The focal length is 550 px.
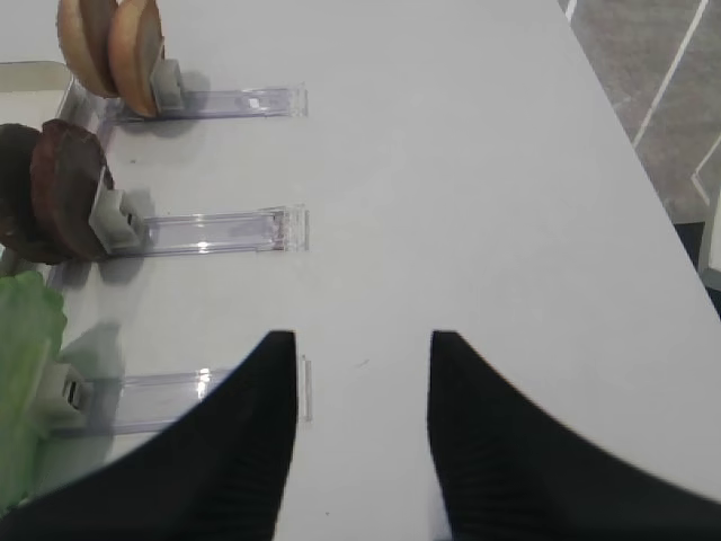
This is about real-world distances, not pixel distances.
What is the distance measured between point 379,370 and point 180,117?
0.284m

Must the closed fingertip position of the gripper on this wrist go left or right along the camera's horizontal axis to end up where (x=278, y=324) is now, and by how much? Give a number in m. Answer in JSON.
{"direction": "left", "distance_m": 0.055}

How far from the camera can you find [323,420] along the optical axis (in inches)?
12.57

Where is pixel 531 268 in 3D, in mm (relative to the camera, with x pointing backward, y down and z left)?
(-385, 11, -117)

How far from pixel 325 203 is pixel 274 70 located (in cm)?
17.3

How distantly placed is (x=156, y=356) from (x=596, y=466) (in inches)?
12.56

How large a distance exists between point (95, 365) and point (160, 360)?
3.9cm

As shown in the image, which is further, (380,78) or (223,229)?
(380,78)

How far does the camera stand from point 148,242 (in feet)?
1.294

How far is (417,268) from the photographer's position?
0.384 meters

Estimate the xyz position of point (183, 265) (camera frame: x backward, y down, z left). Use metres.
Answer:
(-0.385, 0.009, 0.126)

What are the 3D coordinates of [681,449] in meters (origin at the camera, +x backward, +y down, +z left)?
(-0.313, 0.111, -0.179)

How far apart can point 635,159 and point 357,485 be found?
33.7 cm

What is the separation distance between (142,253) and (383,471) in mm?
223

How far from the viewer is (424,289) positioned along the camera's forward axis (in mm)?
374

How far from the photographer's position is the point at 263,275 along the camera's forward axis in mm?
380

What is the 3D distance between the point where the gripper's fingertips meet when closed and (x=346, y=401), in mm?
215

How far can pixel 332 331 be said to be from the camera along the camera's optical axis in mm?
354

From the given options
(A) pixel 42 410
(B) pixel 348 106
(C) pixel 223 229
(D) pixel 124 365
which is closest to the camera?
(A) pixel 42 410

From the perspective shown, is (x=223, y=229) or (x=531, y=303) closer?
(x=531, y=303)

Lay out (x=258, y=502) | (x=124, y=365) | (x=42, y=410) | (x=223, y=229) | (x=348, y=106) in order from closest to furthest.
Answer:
(x=258, y=502)
(x=42, y=410)
(x=124, y=365)
(x=223, y=229)
(x=348, y=106)

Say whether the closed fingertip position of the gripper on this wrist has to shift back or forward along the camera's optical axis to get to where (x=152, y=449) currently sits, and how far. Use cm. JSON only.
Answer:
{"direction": "back", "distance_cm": 4.6}

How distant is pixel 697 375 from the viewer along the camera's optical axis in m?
0.340

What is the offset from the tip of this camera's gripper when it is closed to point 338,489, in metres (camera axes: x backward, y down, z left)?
(-0.177, 0.094, 0.013)

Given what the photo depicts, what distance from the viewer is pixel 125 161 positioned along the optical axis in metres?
0.442

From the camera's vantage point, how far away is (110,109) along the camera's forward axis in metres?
0.473

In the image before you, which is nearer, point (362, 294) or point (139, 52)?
point (362, 294)
